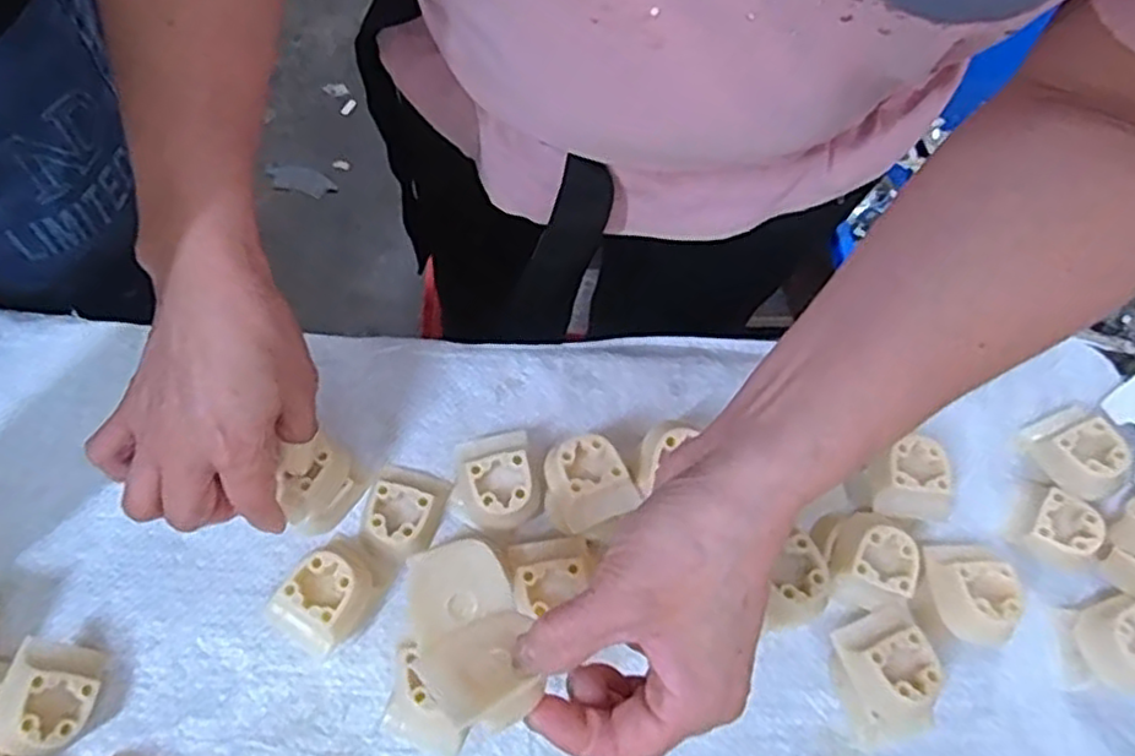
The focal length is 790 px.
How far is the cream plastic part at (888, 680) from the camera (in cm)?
37.0
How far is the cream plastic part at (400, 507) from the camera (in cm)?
40.3
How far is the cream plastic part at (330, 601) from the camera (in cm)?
37.7
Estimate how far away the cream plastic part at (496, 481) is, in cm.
40.3
